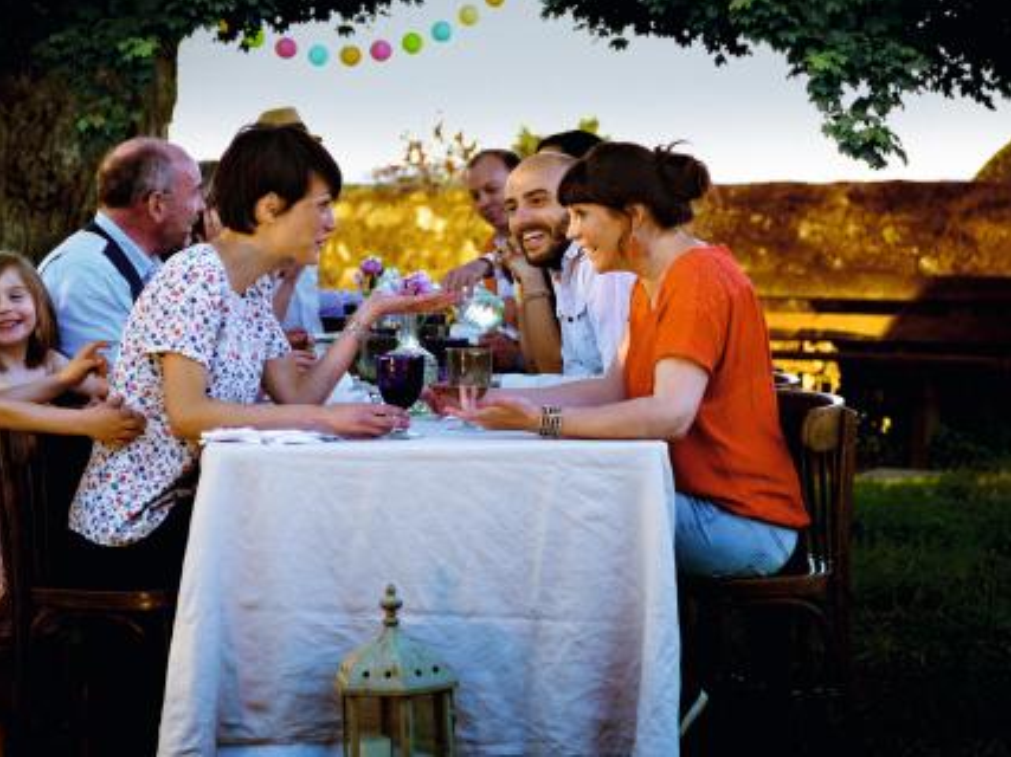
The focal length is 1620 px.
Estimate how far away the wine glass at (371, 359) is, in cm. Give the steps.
Endpoints: (388, 328), (360, 380)
Actual size ≈ 14.4 cm
Size in the image = √((388 - 360)² + (380 - 328)²) = 59 px
Distance = focal length × actual size / size in the image = 1620 × 14.4 / 59 = 395.4 cm
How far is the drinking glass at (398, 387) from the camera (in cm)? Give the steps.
Endpoints: (402, 351), (402, 416)
Actual size ≈ 14.1 cm
Size in the image = 416 - 351 = 65 px
Distance = focal length × actual size / size in the image = 1620 × 14.1 / 65 = 351.4 cm
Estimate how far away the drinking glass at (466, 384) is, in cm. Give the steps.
Endpoints: (462, 345), (462, 414)
Actual size ≈ 14.6 cm
Size in the image = 414 - 345 = 69 px
Distance = focal length × actual size / size in the image = 1620 × 14.6 / 69 = 342.8 cm
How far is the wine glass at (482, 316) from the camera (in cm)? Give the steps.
Endpoints: (479, 283), (479, 340)
Actual size ≈ 19.3 cm
Size in the image = 340 - 283 = 57 px
Distance = focal length × actual size / size in the image = 1620 × 19.3 / 57 = 548.5 cm
